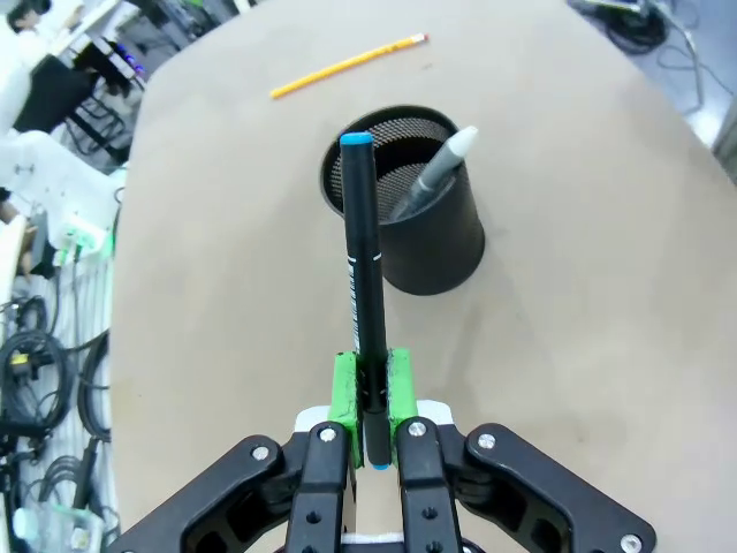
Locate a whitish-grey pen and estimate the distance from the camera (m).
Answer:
(437, 172), 0.201 m

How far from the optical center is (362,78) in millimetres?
396

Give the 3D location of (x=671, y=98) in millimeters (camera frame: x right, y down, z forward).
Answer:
(1157, -721, 1181)

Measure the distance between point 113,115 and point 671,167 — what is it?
3.023 metres

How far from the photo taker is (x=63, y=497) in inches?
19.84

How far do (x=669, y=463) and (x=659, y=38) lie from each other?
196.0cm

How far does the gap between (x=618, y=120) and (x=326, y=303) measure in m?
0.282

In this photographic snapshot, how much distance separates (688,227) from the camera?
234 mm

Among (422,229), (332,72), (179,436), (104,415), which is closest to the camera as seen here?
(422,229)

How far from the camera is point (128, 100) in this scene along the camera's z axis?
7.354 ft

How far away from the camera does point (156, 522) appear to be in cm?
7.4

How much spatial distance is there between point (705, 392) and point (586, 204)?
15.5cm

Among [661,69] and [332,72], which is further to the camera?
[661,69]

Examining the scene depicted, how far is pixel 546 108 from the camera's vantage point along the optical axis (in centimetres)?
31.0

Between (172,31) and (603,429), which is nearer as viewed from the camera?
(603,429)

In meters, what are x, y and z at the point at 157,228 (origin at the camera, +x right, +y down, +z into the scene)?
(-0.234, -0.064, 0.418)

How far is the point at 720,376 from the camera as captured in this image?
19.4cm

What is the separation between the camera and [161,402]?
1.074ft
